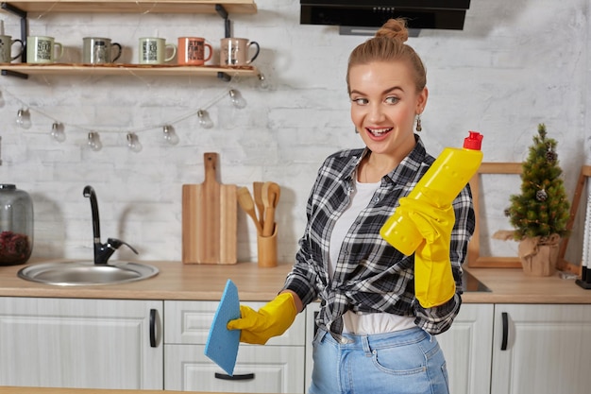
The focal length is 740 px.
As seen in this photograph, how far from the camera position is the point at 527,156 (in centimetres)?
299

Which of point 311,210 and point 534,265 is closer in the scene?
point 311,210

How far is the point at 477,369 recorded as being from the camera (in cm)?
254

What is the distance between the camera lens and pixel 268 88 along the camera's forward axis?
9.82 feet

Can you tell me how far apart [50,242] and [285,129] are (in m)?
1.09

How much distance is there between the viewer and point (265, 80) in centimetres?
299

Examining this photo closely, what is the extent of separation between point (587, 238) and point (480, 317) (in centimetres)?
49

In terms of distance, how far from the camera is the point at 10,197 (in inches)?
114

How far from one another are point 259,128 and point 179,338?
94 cm

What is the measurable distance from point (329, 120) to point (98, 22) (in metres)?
1.01

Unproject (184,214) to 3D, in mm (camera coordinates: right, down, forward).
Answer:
(-448, 69, 2979)

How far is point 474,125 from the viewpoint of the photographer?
2.99 meters

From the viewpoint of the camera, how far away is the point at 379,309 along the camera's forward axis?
1580mm

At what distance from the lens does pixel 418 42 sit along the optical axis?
296 centimetres

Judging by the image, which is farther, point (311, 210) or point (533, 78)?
point (533, 78)

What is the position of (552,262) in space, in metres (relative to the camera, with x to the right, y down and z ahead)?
(0.98, 0.25, 2.82)

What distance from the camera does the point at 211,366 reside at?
254cm

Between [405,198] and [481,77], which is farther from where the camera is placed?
[481,77]

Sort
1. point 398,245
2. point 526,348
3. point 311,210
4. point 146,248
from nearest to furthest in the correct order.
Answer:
point 398,245 < point 311,210 < point 526,348 < point 146,248

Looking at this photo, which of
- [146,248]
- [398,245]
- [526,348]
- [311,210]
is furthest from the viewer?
[146,248]

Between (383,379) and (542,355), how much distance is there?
3.92 ft

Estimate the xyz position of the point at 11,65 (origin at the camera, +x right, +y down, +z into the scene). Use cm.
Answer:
(-106, -49, 277)

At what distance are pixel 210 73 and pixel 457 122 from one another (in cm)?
101
